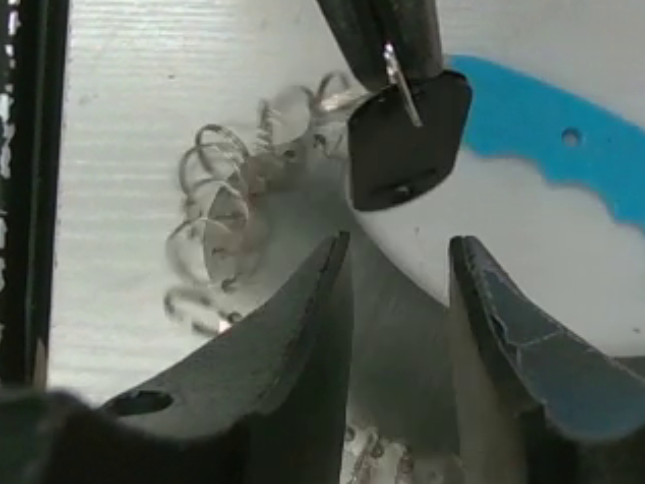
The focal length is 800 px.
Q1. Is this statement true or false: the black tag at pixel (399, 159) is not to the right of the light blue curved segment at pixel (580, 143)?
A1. true

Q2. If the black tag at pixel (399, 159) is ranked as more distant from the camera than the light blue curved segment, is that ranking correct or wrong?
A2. wrong

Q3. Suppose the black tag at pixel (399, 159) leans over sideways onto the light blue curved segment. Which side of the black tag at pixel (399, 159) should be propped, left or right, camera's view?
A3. right

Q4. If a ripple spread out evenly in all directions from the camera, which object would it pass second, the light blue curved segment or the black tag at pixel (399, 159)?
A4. the light blue curved segment

